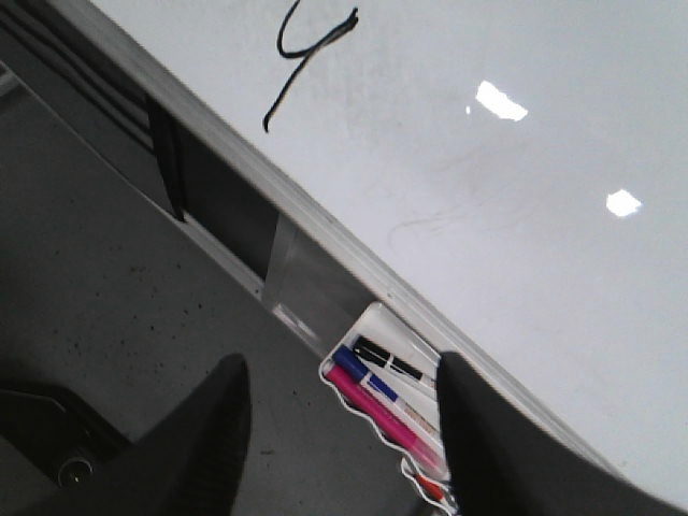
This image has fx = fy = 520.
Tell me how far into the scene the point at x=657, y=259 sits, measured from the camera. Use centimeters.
Approximately 26.2 cm.
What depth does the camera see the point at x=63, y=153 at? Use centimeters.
Approximately 117.5 cm.
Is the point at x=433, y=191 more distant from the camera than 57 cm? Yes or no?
No.
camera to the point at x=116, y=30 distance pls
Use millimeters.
Approximately 334 mm.
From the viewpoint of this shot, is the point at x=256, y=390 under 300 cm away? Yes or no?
Yes.
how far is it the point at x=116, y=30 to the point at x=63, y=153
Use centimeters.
Approximately 97.3 cm.
